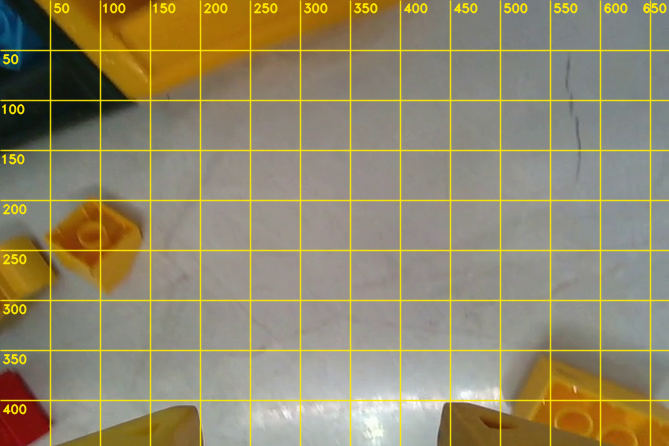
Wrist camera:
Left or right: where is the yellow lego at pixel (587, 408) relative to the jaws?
right
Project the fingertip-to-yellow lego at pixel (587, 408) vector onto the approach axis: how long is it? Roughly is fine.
5 cm
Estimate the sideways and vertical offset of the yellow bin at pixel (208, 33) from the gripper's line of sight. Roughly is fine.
left by 4 cm, up by 8 cm
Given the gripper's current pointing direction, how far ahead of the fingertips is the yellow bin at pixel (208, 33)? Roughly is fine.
11 cm
